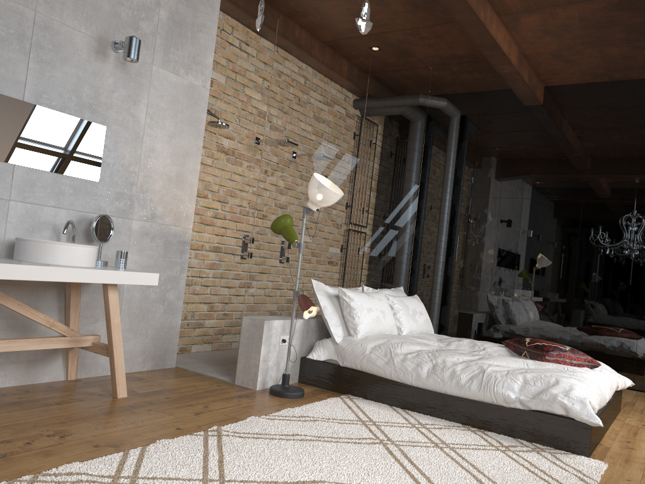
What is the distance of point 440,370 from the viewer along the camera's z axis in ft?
12.4

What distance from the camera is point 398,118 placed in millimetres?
5924

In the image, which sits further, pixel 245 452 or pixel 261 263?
pixel 261 263

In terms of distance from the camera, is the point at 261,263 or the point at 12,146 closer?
the point at 12,146

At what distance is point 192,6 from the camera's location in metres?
4.30

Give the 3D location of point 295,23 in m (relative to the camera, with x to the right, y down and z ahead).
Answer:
(-0.21, -1.70, 4.35)

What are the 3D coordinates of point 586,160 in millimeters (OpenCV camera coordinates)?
(3011, -929, 6365)

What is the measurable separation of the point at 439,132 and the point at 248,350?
4.54 metres

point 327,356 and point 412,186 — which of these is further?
point 412,186

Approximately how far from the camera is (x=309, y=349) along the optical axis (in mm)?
4476

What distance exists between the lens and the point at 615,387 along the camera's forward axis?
4.19 meters

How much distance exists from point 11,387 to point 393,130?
13.7ft

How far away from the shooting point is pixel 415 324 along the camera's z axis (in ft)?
16.7

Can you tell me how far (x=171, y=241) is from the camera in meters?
4.29

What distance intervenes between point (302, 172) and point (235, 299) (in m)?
1.67

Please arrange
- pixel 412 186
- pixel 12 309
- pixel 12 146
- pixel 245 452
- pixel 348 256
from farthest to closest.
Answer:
pixel 412 186 > pixel 348 256 > pixel 12 146 > pixel 12 309 > pixel 245 452

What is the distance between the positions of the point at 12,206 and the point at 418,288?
16.9 ft

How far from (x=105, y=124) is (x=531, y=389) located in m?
3.25

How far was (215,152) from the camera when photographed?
5208mm

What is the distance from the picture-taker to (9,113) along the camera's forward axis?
3218 mm

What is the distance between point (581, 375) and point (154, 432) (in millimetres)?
2781

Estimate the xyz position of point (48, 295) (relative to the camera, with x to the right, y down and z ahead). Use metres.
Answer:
(-1.72, 0.34, 3.50)

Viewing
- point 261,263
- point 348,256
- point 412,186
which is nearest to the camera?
point 261,263
